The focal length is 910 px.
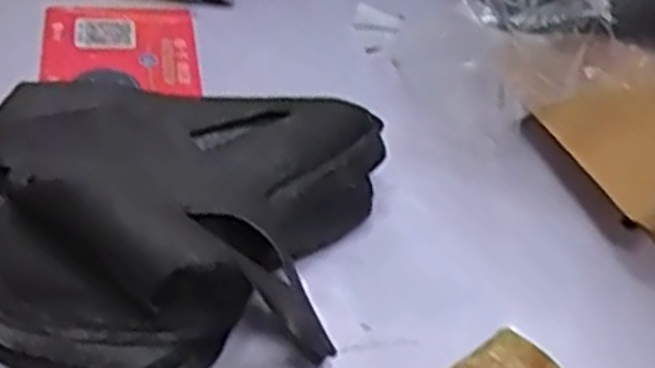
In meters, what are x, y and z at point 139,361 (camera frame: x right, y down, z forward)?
(-0.095, 0.090, 0.455)

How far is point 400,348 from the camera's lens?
512mm

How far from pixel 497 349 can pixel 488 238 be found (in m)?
0.106

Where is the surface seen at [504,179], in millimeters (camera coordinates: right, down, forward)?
(122, -3, 639)

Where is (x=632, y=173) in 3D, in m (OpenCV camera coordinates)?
(0.188, -0.007, 0.577)

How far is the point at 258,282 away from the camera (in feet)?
1.499

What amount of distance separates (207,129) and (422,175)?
0.527ft

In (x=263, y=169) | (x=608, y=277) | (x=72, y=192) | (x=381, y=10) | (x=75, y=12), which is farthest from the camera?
(x=381, y=10)

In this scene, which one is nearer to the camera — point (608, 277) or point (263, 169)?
point (263, 169)

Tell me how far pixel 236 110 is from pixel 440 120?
187mm

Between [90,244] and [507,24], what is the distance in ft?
1.002

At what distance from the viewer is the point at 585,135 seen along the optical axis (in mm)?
609

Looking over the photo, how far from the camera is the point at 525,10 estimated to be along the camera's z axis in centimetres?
60.1

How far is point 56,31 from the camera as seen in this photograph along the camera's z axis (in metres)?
0.666

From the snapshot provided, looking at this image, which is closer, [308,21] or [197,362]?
[197,362]

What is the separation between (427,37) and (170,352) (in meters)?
0.401

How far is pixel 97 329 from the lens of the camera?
0.444 m

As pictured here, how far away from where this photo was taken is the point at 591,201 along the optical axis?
63.0 centimetres

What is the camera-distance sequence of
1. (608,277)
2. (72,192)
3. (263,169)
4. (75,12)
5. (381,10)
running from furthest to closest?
1. (381,10)
2. (75,12)
3. (608,277)
4. (263,169)
5. (72,192)

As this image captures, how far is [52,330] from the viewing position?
447 millimetres

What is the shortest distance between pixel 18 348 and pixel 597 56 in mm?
399

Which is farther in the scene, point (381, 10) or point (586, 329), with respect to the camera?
point (381, 10)

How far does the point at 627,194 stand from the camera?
22.57 inches
